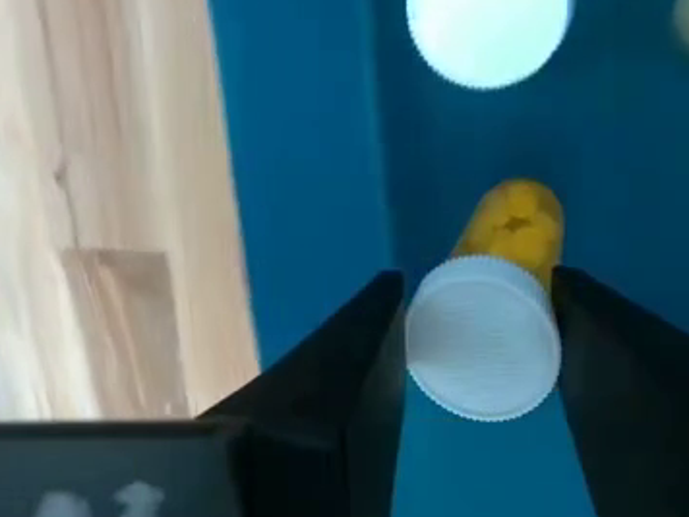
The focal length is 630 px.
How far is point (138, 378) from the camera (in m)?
0.209
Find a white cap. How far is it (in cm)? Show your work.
Pixel: (479, 326)
Edge pixels: (482, 256), (482, 421)
Apparent size = 421 − 256 = 165 px
Real size ≈ 2.7 cm
Depth = focal length × real size / apparent size = 630 × 2.7 / 165 = 10.3 cm
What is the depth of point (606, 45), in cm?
15.6
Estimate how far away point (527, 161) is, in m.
0.166
